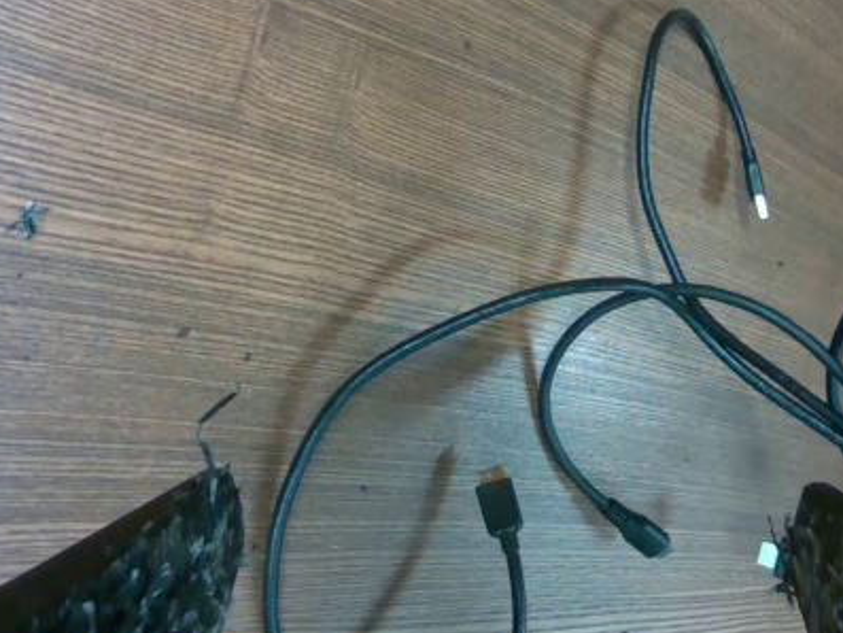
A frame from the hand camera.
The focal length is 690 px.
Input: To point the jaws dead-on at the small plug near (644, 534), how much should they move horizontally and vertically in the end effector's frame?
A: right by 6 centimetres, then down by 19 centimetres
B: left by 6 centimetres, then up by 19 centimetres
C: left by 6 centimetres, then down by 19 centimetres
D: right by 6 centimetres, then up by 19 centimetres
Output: A
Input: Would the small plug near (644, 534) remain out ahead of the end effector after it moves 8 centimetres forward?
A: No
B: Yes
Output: B
